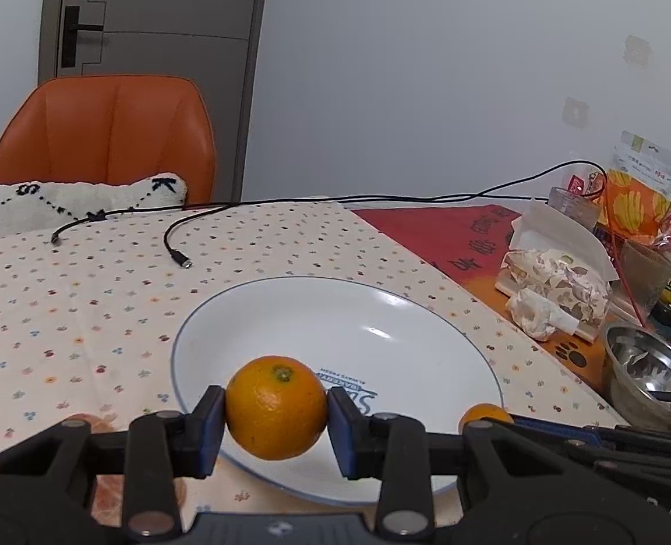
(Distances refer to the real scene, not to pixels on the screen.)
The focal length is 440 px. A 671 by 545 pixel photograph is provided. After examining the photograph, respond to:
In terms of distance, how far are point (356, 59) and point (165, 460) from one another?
1.361 meters

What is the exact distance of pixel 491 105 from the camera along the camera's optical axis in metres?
0.920

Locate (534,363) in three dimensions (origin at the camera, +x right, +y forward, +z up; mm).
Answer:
(184, 361, -80)

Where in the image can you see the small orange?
[484,414]

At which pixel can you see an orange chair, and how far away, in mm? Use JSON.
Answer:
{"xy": [106, 137], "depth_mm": 795}

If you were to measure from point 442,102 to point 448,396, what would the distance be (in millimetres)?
931

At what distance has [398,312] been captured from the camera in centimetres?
33.9

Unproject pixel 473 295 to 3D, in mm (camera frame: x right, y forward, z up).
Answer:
(158, 477, -25)

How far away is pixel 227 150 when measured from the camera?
1819 mm

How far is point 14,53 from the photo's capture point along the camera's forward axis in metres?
1.079

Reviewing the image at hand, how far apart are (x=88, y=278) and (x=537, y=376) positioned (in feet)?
1.365

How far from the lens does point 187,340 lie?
0.250 m

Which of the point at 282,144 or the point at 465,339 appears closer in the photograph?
the point at 465,339

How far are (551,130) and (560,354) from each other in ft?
2.014

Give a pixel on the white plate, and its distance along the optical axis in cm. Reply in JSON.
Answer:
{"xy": [341, 324], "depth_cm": 33.7}

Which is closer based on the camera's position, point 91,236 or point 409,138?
point 91,236

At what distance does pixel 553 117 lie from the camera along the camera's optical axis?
31.63 inches

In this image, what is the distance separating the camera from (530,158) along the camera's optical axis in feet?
2.852

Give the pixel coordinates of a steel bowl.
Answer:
(656, 381)

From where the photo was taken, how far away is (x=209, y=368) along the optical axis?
0.255m

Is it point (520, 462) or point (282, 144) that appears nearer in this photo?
point (520, 462)
